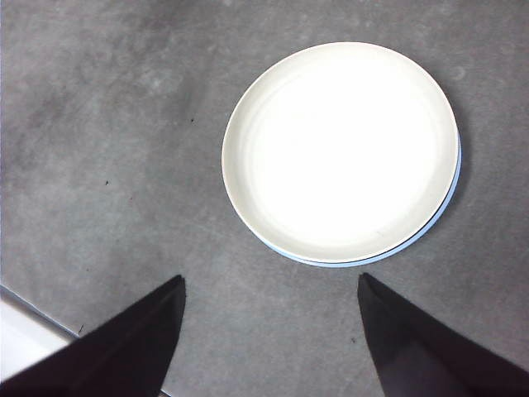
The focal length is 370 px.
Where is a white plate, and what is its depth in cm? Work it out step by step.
Pixel: (340, 148)
Endpoints: (230, 200), (448, 107)
Span in pixels = sqrt((448 - 230)^2 + (200 - 107)^2) = 237 px
True span: about 20.8 cm
Distance from the camera = focal length * true span / span in pixels = 370 * 20.8 / 237 = 32.5 cm
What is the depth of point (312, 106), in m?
0.376
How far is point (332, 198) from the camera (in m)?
0.340
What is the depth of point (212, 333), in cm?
33.4
